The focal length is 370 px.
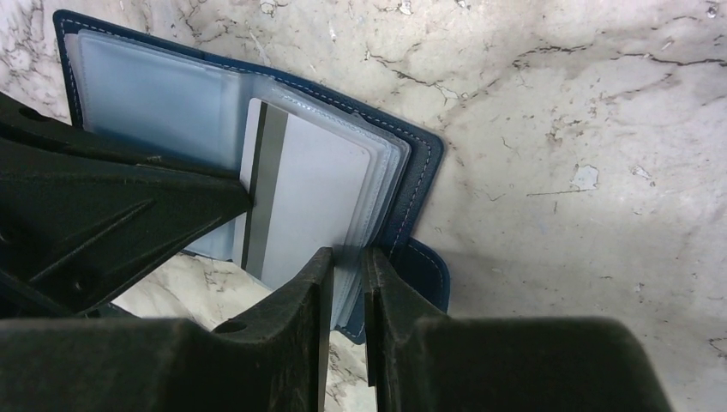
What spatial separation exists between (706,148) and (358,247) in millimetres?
108

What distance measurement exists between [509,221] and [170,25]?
0.176 m

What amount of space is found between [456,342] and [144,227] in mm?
142

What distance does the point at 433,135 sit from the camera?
5.00 inches

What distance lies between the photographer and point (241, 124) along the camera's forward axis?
15.1 centimetres

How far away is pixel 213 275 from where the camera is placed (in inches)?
8.79

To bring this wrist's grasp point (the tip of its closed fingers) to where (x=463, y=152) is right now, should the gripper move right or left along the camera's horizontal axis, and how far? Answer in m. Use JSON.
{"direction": "right", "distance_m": 0.039}

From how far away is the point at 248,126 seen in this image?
147 millimetres

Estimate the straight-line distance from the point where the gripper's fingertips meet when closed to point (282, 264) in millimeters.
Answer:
36

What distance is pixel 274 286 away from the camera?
17.4cm

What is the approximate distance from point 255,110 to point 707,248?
151mm

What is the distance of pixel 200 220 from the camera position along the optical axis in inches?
5.88

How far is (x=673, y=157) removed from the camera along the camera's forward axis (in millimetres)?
97

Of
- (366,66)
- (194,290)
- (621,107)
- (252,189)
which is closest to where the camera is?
(621,107)

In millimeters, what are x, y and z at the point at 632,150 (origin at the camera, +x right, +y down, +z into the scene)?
(73, -16, 101)

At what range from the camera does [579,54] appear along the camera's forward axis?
0.330ft

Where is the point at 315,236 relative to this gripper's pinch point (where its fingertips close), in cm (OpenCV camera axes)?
(-1.4, -0.7, 0.4)

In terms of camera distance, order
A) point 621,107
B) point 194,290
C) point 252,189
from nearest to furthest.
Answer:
1. point 621,107
2. point 252,189
3. point 194,290

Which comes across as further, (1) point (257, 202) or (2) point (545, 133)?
(1) point (257, 202)

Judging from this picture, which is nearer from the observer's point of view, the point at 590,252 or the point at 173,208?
the point at 590,252

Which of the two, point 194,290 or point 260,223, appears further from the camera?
point 194,290

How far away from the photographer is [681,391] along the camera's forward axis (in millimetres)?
115

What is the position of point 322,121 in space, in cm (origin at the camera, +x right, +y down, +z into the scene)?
(-1.6, -3.2, 13.6)

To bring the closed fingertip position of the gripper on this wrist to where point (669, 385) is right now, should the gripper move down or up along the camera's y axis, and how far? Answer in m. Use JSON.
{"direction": "down", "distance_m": 0.037}

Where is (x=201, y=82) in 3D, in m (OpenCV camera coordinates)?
(-0.064, -0.049, 0.144)

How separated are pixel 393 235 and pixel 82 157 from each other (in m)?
0.119

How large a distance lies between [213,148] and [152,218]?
0.121ft
